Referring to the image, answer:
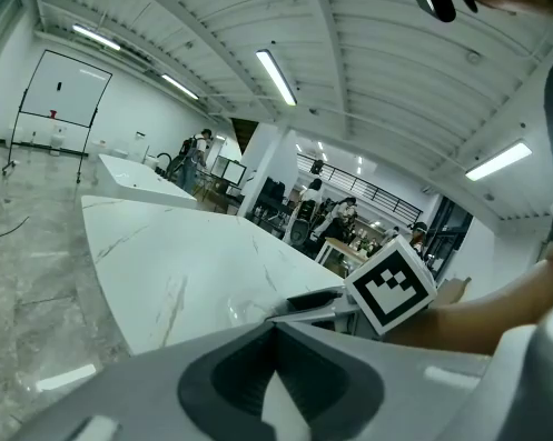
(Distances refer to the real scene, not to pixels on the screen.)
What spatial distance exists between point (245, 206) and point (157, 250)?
3946mm

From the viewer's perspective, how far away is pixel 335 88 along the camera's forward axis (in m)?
2.02

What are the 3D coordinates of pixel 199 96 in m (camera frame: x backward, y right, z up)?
(-3.978, -2.121, 3.571)

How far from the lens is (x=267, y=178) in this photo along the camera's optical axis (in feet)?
14.82

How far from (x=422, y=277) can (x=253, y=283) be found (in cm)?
28.8

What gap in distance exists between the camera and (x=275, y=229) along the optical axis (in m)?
3.64

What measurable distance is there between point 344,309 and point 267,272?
27.8cm

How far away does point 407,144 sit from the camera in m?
2.54

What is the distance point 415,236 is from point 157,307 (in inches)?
103.67

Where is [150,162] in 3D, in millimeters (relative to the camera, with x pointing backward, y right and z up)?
(-3809, -3342, 1626)

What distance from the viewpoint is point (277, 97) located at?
3272mm

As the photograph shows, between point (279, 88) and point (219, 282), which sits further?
point (279, 88)

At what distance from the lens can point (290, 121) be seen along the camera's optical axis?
3.85 m

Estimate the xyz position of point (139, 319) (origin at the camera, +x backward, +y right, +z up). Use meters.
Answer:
(-0.131, -0.149, -0.104)

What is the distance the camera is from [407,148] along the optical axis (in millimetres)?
2615

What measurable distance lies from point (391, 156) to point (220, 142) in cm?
494.3

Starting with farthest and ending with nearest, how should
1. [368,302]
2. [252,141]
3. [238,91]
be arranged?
[252,141]
[238,91]
[368,302]

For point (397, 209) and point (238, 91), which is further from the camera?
point (397, 209)

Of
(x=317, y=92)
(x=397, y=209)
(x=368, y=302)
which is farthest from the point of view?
(x=397, y=209)

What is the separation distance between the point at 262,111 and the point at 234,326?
507.9cm

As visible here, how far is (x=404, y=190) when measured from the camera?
5416mm

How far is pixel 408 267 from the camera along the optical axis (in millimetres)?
125
